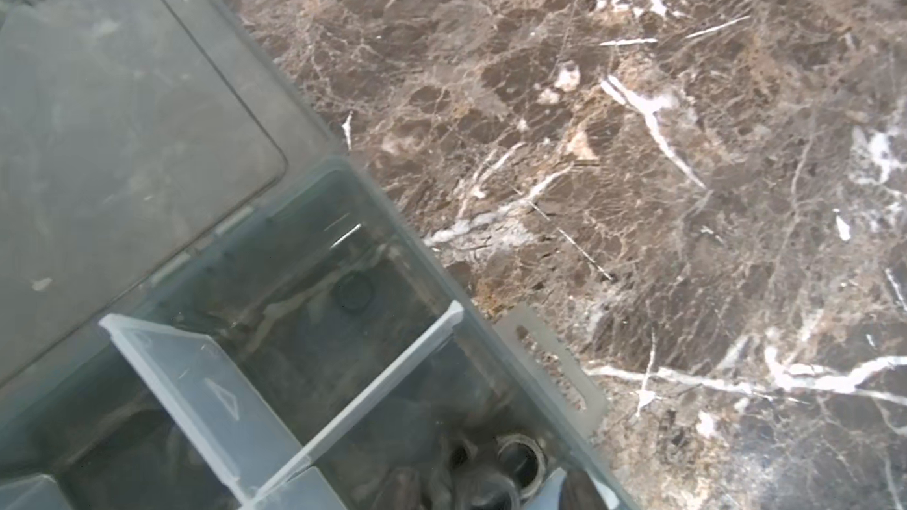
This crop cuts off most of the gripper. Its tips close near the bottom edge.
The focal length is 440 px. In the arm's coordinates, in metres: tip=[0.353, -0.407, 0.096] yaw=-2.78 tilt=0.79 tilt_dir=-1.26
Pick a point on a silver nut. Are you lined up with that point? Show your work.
Silver nut: pixel (522, 453)
Going straight down, the gripper lands at: (476, 462)
Offset right in the picture: about 0.018 m
Offset up in the picture: about 0.002 m
Picture right, in the arm's axes = (cos(yaw), sin(yaw)) = (cos(-2.78), sin(-2.78)) = (-0.935, -0.354)
Picture up, in the arm's axes = (-sin(yaw), cos(yaw)) = (0.354, -0.935)
Move = offset right * picture right + offset up * picture up = 0.018 * (-0.935, -0.354) + 0.002 * (0.354, -0.935) = (-0.016, -0.008) m
New position = tip + move = (0.353, -0.407) + (-0.016, -0.008) = (0.337, -0.415) m
Length of the move = sqrt((-0.016)^2 + (-0.008)^2) = 0.018 m
Lined up (within 0.02 m)? 0.018 < 0.02, so yes
